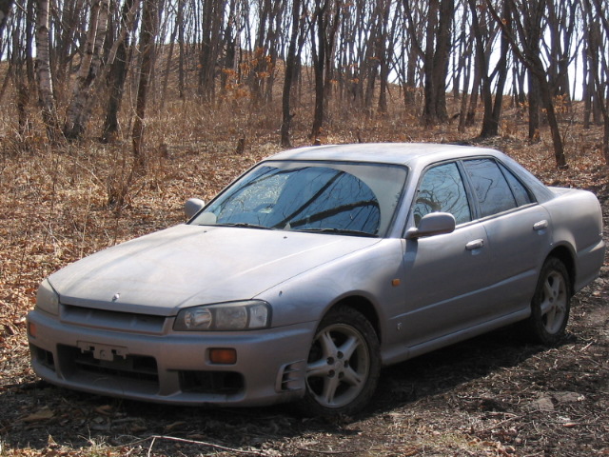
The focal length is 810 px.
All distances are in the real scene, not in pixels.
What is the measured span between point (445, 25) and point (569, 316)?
74.7 feet

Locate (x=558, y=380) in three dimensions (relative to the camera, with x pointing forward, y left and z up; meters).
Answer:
(5.15, -1.61, -0.96)

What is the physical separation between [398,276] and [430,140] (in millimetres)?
18226

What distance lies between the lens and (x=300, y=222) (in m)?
5.03

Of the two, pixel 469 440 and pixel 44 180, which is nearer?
pixel 469 440

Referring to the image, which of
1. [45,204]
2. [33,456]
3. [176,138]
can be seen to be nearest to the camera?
[33,456]

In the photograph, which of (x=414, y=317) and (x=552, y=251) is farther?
(x=552, y=251)

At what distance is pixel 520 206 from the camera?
5.97 metres

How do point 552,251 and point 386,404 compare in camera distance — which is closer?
point 386,404

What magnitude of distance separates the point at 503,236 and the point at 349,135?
16030mm

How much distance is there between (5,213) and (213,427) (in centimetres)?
682

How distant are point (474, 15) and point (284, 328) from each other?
20.4 metres

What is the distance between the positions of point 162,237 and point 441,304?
5.88 ft

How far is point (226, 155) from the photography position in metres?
17.1

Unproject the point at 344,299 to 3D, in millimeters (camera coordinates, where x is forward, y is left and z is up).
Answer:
(4398, -219, -384)

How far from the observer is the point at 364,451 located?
388 centimetres

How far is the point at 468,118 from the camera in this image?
1134 inches

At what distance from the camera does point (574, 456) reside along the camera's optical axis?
3.93 metres

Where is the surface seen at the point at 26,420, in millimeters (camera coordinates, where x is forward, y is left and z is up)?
(4184, 1434, -988)

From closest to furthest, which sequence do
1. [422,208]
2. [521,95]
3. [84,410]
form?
[84,410]
[422,208]
[521,95]

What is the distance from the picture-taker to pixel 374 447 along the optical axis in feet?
13.0

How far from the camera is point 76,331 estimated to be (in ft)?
13.7

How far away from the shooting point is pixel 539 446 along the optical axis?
4051 millimetres
